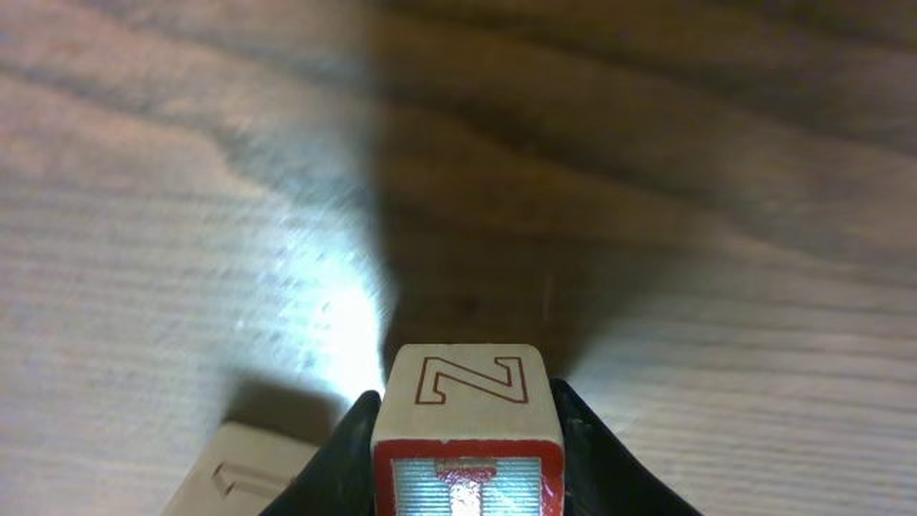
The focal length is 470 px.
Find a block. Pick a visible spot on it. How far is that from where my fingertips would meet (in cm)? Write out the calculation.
Where the fingertips would meet: at (453, 426), depth ≈ 9.5 cm
Block: at (466, 432), depth ≈ 7.3 cm
Ahead = object depth − fingertip depth = 7.3 − 9.5 = -2.2 cm
Right of the fingertips ≈ 0.2 cm
Down from the fingertips ≈ -0.7 cm
Distance = √(ahead² + right² + down²) = √((-2.2)² + 0.2² + (-0.7)²) = 2.3 cm
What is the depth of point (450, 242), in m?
0.088
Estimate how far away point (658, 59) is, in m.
0.073
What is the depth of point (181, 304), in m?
0.098
